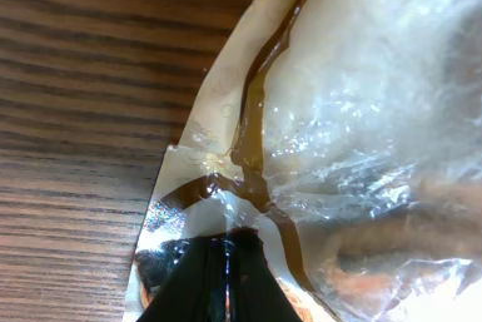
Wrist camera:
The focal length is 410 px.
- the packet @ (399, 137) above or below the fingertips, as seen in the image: above
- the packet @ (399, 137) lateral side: right
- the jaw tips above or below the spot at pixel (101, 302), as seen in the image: above
